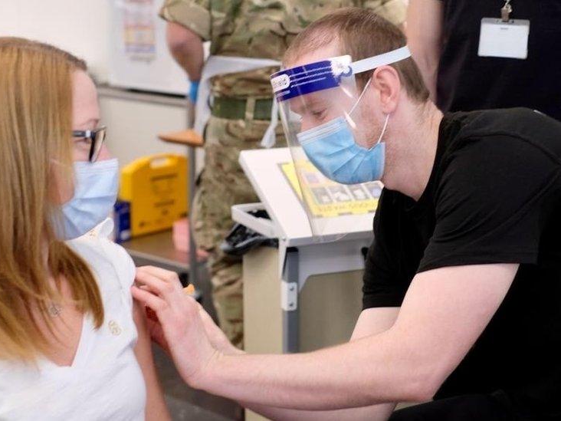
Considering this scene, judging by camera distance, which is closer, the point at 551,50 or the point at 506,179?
the point at 506,179

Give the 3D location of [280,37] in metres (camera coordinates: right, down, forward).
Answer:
(0.00, -0.52, 2.73)

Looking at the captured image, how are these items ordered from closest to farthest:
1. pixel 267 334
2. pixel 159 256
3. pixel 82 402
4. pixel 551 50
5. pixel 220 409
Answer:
pixel 82 402 < pixel 551 50 < pixel 267 334 < pixel 220 409 < pixel 159 256

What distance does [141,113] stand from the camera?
5.18 m

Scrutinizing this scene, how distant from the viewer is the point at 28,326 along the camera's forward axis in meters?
1.32

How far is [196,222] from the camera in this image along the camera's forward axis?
3062mm

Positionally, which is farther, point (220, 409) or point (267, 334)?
point (220, 409)

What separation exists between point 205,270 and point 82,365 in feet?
9.92

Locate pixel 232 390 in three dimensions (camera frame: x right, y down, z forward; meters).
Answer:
(-0.07, 0.27, 1.36)

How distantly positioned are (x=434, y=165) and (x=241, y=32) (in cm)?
142

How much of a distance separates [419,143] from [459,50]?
2.43ft

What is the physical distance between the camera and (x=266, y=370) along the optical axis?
4.44ft

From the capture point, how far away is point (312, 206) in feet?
6.79

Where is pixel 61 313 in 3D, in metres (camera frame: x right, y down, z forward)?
(-0.33, 0.15, 1.38)

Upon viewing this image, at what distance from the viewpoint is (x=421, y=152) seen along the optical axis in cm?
148

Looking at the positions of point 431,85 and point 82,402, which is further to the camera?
point 431,85

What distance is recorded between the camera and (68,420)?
1.28 metres

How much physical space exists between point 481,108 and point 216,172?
1.08m

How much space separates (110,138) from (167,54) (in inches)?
28.2

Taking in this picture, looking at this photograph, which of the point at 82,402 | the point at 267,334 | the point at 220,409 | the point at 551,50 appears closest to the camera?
the point at 82,402

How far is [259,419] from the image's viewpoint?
239cm

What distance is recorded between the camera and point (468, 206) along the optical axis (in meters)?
1.31

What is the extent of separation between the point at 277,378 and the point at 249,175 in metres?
1.02
